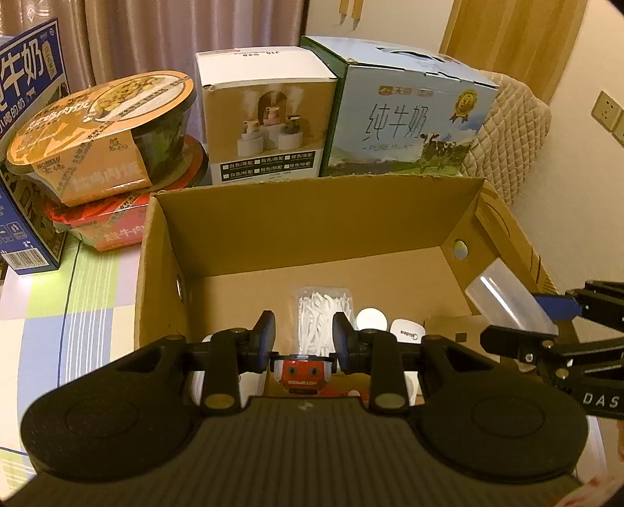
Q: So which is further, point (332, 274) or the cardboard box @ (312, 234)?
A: Point (332, 274) sits farther back.
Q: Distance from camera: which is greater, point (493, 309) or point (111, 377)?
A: Point (493, 309) is further away.
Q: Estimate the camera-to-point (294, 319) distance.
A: The depth is 10.6 inches.
